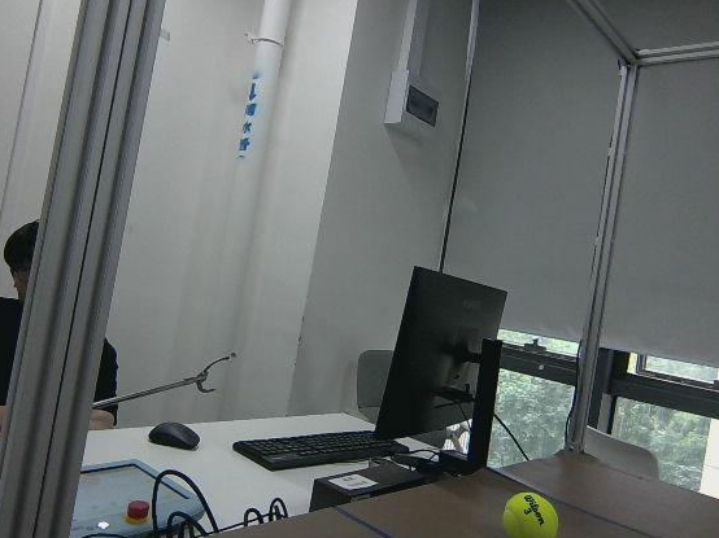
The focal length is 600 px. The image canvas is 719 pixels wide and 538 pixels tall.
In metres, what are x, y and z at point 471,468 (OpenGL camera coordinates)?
(0.228, -0.406, -1.234)

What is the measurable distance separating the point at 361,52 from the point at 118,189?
2.457 m

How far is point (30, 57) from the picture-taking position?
7.416 feet

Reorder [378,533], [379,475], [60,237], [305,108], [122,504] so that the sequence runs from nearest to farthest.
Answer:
[60,237] → [378,533] → [122,504] → [379,475] → [305,108]

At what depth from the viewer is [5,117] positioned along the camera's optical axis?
221.1 centimetres

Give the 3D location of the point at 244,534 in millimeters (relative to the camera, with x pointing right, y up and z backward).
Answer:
(-129, -300, -675)

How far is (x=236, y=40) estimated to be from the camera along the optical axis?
292.7 centimetres

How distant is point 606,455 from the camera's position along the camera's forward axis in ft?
6.708

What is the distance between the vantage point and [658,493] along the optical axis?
3.796 ft

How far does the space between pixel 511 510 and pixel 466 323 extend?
56.2 centimetres

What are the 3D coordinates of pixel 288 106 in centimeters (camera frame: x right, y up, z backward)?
(-33.2, 76.1, -281.2)

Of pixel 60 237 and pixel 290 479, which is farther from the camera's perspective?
pixel 290 479

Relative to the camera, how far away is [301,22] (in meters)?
2.847

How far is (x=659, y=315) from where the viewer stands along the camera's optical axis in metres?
2.768

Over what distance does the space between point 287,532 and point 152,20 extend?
565 millimetres

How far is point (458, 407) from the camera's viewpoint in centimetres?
133.0

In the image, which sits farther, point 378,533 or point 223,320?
point 223,320

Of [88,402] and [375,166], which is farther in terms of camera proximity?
[375,166]

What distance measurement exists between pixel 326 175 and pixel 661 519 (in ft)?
6.323

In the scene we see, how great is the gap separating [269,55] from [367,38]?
48.1cm

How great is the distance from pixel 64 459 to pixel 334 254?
87.54 inches

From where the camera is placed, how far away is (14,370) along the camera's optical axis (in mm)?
486

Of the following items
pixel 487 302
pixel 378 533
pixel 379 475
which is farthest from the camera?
pixel 487 302
